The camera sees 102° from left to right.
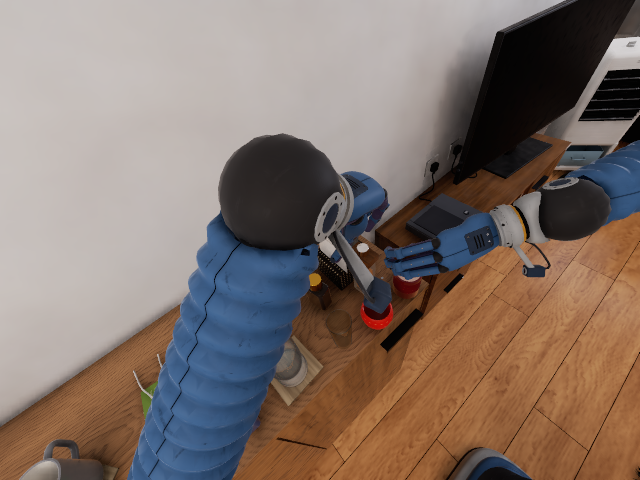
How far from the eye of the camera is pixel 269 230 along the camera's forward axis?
0.504 ft

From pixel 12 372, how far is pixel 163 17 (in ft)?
2.395

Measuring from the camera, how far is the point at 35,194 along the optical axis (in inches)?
15.90

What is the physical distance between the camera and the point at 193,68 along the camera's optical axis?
446 mm

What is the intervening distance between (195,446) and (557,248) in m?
2.059

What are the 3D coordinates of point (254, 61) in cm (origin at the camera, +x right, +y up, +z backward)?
(-12.8, 34.8, -50.1)

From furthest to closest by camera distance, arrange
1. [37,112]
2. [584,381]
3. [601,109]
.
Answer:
[601,109] > [584,381] > [37,112]

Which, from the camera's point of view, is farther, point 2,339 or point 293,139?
point 2,339

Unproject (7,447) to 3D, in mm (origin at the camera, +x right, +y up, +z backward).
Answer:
(-646, -429, -532)

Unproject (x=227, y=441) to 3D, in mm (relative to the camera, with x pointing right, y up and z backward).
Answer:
(-67, -146, -187)

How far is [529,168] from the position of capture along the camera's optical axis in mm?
1295

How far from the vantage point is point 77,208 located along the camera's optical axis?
17.60 inches

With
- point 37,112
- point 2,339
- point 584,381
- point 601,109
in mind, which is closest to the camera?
point 37,112

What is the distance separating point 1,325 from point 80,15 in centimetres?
53.7

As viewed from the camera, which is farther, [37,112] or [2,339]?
[2,339]

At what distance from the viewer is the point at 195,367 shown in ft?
0.549

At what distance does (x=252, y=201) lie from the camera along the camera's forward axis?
14.8 cm

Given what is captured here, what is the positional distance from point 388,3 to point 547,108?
112.5 centimetres

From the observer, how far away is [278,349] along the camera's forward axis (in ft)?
0.651

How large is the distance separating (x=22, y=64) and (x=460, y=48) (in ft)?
3.670

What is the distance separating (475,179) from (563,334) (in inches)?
34.24

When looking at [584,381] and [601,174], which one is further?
[584,381]

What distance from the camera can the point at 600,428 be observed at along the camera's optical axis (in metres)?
1.031
